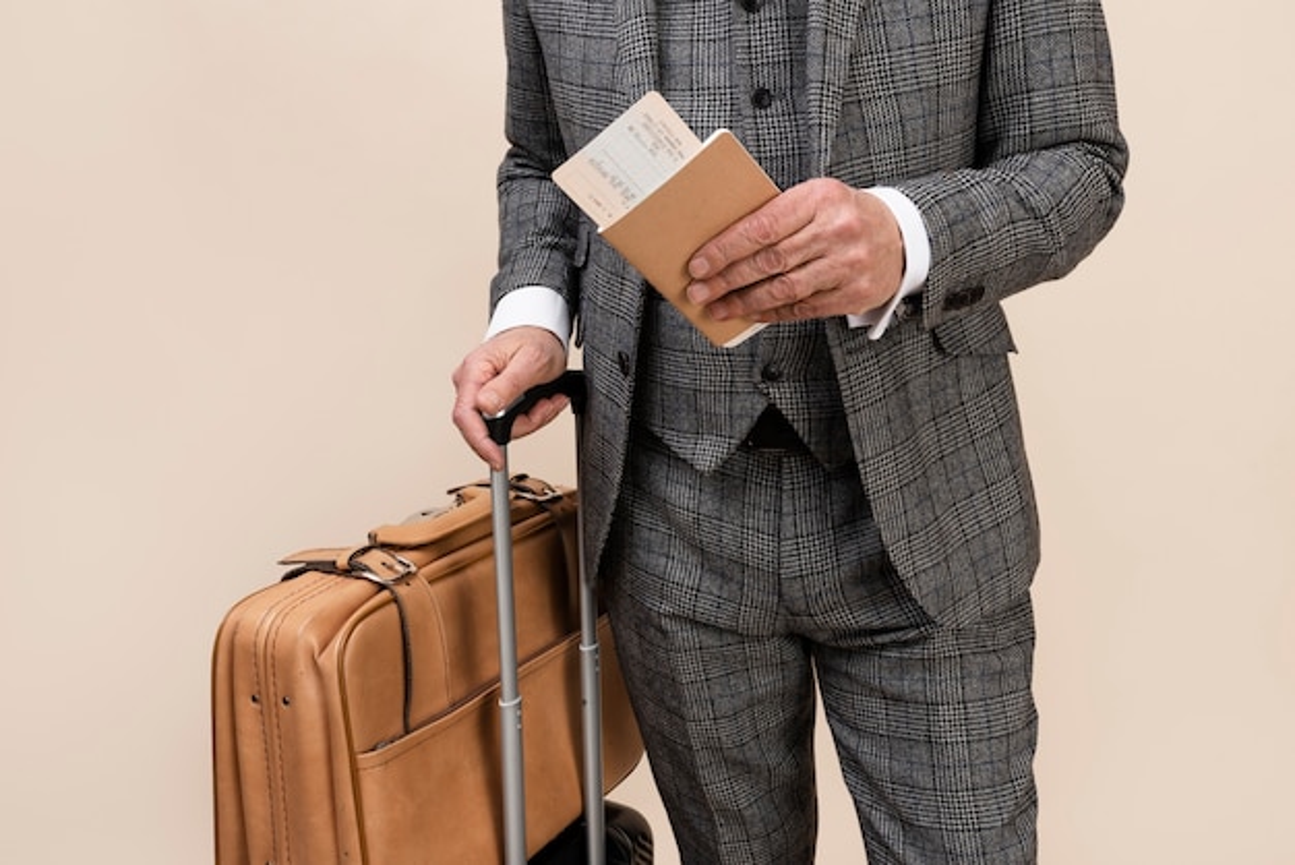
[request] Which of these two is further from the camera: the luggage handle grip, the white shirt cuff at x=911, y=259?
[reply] luggage handle grip
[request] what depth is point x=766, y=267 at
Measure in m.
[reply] 1.42
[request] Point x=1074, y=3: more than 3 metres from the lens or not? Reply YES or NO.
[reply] NO
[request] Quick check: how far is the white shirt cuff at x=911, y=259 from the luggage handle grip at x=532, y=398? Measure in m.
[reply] 0.37
